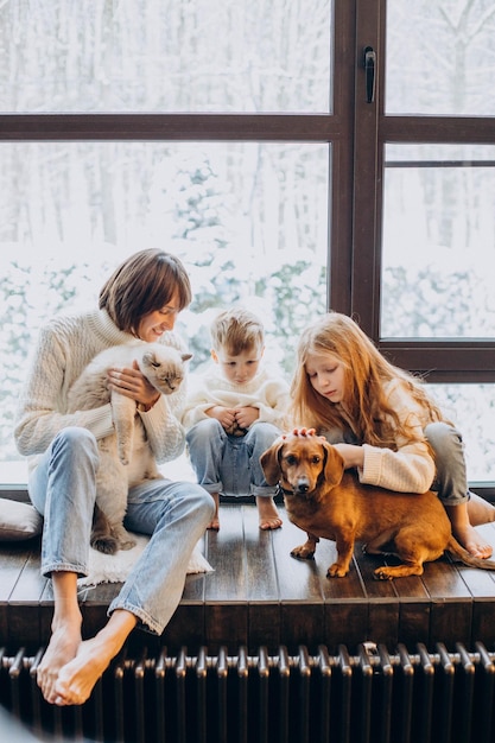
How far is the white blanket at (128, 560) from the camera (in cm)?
219.5
